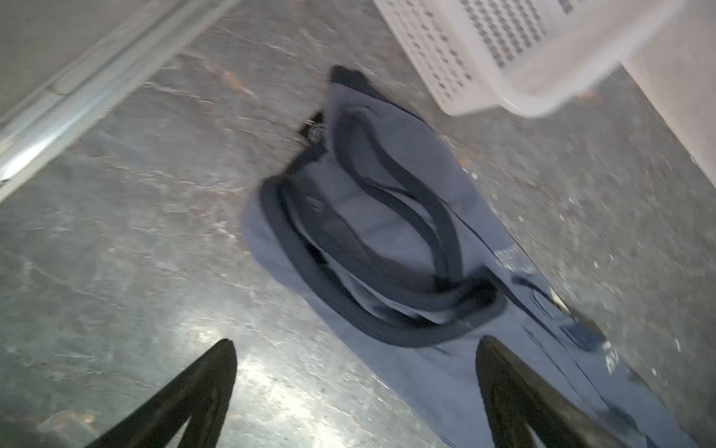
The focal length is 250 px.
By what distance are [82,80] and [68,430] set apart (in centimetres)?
25.9

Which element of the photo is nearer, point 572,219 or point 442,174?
point 442,174

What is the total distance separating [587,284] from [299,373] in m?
0.343

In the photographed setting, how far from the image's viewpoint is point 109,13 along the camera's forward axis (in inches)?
8.54

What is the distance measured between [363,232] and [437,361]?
14.5 centimetres

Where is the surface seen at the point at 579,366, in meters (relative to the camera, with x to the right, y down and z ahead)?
(0.258, 0.162, 0.290)

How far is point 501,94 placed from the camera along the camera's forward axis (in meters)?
0.163

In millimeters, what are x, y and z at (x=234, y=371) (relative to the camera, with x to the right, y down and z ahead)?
(-45, 52, 91)

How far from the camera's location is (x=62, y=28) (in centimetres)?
21.1

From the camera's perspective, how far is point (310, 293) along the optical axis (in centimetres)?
23.2

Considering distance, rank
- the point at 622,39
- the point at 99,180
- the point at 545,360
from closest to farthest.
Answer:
the point at 622,39
the point at 99,180
the point at 545,360

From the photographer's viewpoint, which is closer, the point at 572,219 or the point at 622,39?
the point at 622,39

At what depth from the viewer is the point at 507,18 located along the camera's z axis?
292mm

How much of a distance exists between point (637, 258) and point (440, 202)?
29.1 cm

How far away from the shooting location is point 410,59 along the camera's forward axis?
0.875 ft

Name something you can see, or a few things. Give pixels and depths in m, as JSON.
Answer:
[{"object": "basket", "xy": [503, 89], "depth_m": 0.163}]

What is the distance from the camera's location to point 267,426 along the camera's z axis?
0.715 ft

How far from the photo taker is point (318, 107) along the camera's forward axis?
0.245 meters
